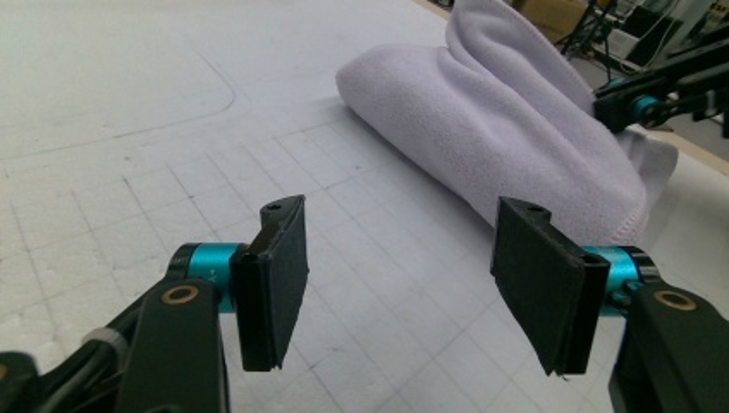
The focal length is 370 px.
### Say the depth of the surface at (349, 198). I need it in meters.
about 0.193 m

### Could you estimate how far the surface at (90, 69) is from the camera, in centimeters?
about 22.2 cm

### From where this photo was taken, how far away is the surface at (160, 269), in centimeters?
about 14.2 cm

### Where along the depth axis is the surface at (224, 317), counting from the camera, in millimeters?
about 119 mm

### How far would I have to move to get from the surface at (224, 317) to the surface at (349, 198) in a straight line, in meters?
about 0.092 m

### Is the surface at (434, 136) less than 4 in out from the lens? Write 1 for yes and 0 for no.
0

